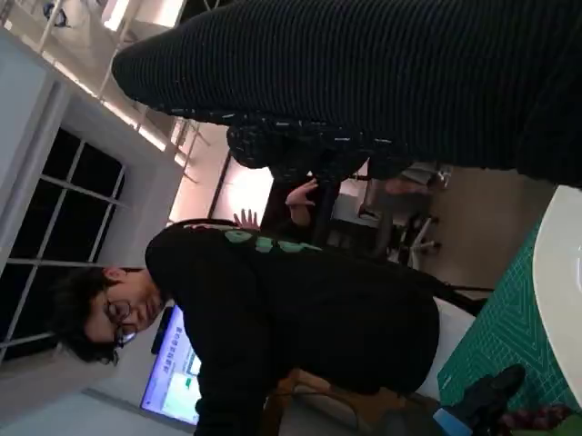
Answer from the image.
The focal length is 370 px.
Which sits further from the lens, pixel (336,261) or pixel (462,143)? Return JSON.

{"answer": "pixel (336,261)"}

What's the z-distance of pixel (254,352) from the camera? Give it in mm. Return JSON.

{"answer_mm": 563}

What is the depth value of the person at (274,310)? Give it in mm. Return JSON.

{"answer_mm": 626}

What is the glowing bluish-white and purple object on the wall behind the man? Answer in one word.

Screen

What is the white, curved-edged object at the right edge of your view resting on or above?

A green patterned surface

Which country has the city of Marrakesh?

Morocco

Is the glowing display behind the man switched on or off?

Switched on

